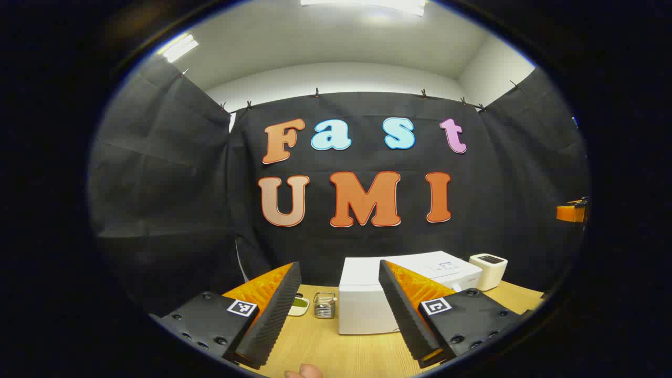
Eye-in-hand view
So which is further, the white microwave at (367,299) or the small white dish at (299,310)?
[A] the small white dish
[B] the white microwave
[A] the small white dish
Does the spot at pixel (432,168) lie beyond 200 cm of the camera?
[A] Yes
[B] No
[B] No
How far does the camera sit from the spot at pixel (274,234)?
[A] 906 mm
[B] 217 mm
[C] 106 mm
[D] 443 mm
[A] 906 mm
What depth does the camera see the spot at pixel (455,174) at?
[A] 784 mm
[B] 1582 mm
[A] 784 mm
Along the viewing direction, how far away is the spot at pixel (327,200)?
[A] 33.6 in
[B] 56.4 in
[A] 33.6 in
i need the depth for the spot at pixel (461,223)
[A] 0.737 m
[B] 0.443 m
[A] 0.737 m
